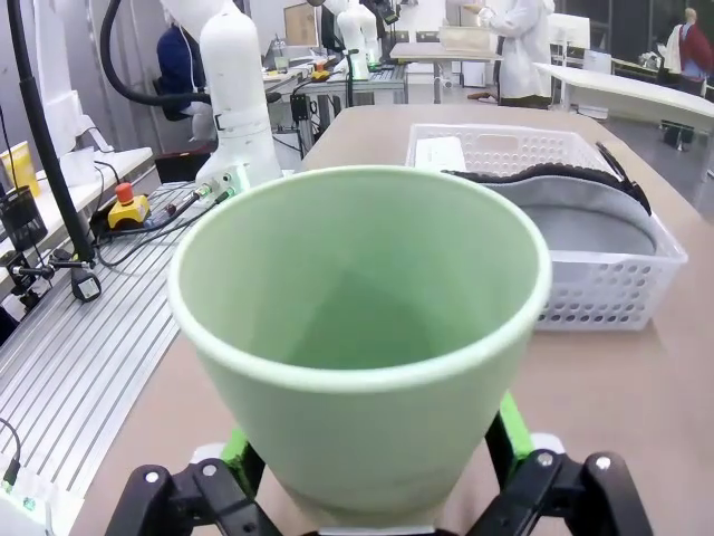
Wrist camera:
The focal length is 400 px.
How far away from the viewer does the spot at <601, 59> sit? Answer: I'd say 3234 millimetres.
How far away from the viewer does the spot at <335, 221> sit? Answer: I'd say 133 millimetres.
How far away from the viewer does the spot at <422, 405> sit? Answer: I'd say 68 millimetres.
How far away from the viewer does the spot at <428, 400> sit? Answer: I'd say 68 millimetres.
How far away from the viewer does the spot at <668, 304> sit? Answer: I'd say 284 millimetres.
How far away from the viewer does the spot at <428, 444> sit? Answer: I'd say 80 millimetres.
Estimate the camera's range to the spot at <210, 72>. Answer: The depth is 629 millimetres.
